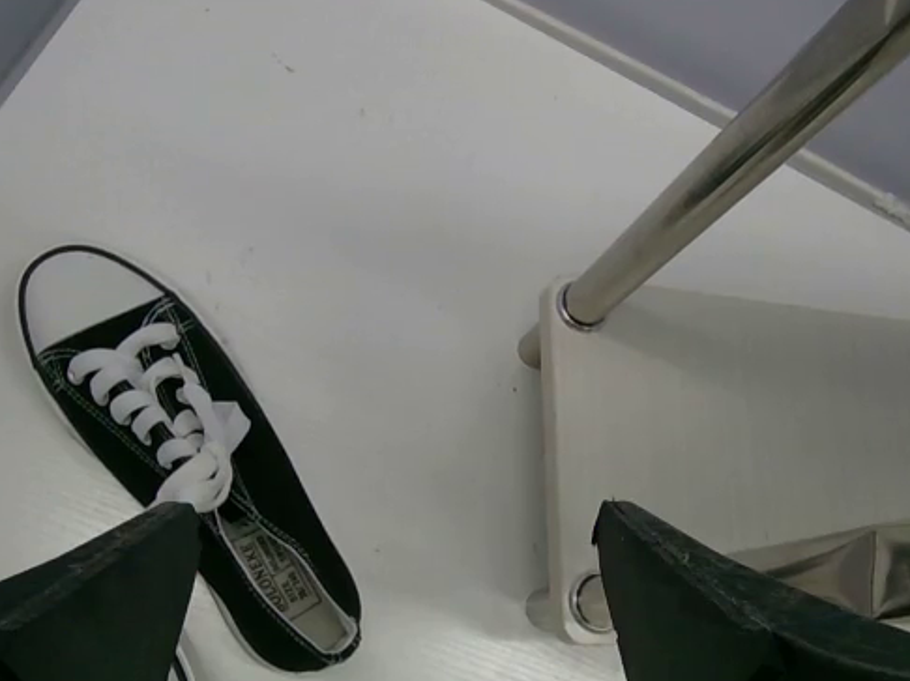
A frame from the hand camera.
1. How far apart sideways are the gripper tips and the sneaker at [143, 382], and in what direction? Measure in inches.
4.9 inches left
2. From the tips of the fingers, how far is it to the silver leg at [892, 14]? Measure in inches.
~7.6 inches
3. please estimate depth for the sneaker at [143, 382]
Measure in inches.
~13.4 inches
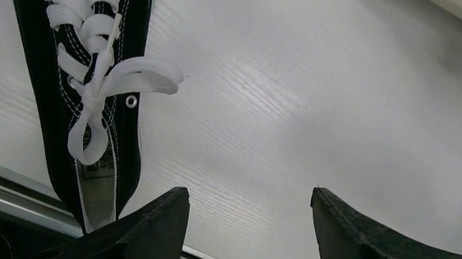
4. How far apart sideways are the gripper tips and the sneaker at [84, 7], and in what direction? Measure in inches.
3.5 inches left
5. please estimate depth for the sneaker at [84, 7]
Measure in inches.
~6.6 inches
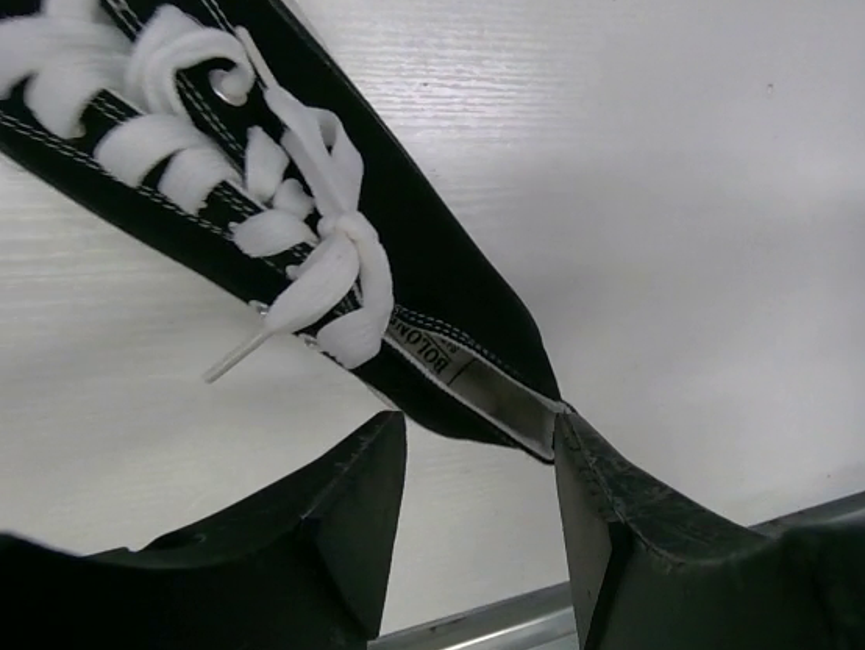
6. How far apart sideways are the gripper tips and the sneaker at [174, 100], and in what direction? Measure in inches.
2.7 inches left
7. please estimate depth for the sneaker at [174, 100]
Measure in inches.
~5.5 inches
